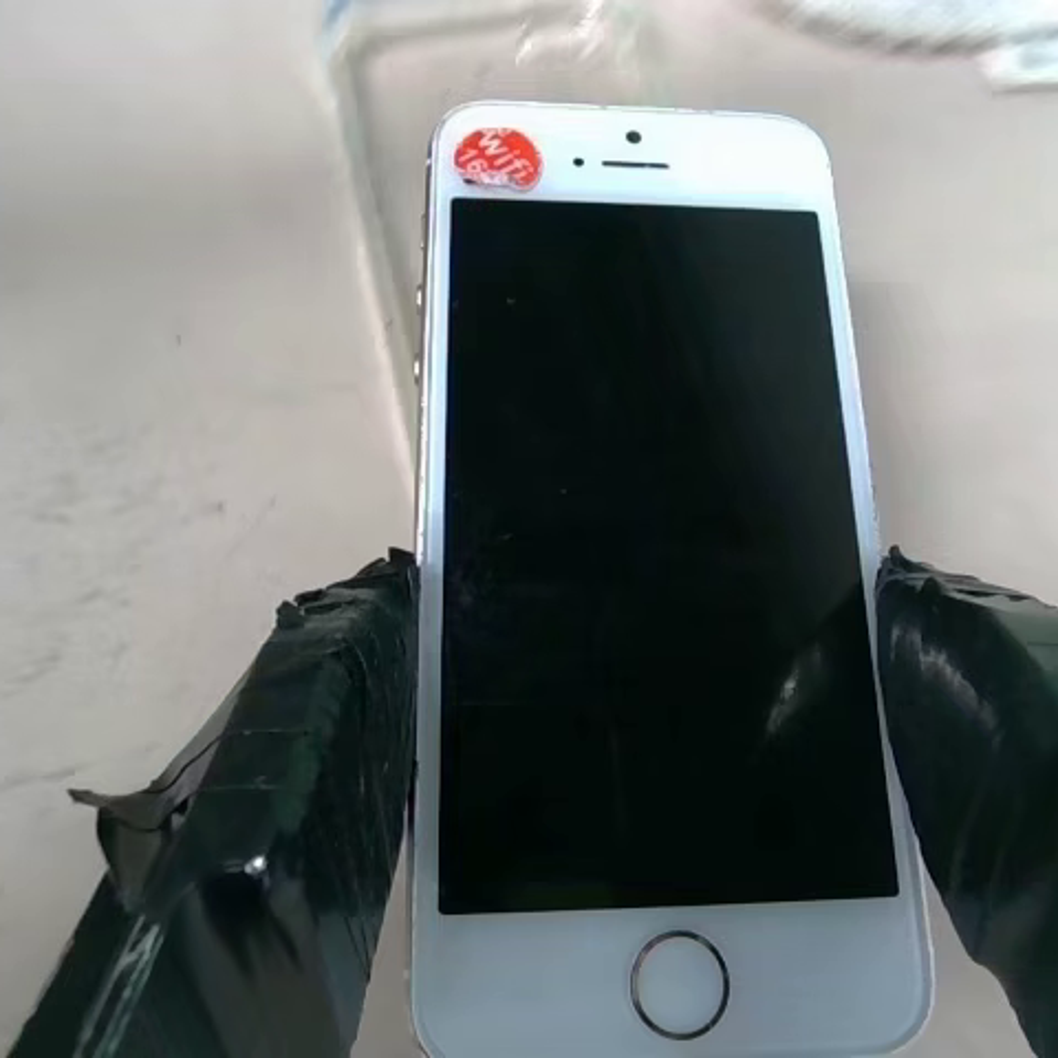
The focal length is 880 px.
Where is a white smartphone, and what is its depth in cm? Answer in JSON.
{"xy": [664, 849], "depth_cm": 9.0}
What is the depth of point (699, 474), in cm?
10.4
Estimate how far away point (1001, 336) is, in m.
0.150
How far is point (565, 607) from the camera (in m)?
0.098
